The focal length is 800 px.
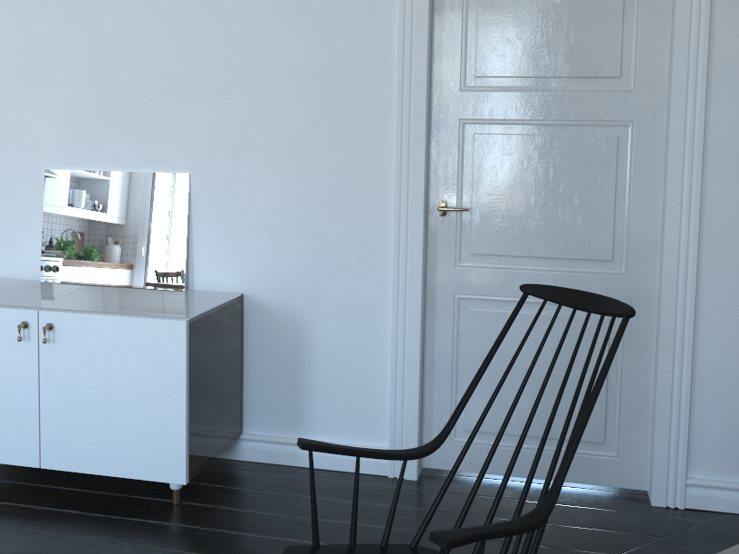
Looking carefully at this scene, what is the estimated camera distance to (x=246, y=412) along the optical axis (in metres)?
3.53

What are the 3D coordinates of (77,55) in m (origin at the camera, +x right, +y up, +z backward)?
(-1.28, 0.97, -3.45)

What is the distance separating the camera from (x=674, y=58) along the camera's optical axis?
289 cm

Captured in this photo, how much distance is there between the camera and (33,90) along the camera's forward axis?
11.6 ft

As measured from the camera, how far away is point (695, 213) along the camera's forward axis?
296 cm

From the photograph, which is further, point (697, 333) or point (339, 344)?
point (339, 344)

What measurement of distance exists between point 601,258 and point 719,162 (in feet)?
1.86

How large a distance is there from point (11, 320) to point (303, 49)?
61.2 inches

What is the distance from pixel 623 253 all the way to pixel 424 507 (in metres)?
1.25

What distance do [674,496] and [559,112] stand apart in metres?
1.55

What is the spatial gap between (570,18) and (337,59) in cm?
94

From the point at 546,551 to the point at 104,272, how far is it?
84.1 inches

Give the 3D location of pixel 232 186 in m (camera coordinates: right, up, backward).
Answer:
(-0.58, 0.39, -3.39)

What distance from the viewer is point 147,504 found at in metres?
3.12

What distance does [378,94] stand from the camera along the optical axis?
3.19 meters

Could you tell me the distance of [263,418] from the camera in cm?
352

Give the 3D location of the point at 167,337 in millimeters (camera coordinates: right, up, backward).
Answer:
(-734, -216, -2935)

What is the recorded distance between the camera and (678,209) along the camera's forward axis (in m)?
2.98

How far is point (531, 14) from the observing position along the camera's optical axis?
3058mm

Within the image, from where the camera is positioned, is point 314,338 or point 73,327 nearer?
point 73,327

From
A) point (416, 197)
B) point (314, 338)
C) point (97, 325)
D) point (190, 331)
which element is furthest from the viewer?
point (190, 331)

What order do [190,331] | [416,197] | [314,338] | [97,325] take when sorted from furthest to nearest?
[190,331] → [314,338] → [416,197] → [97,325]

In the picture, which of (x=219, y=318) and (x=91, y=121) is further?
(x=219, y=318)
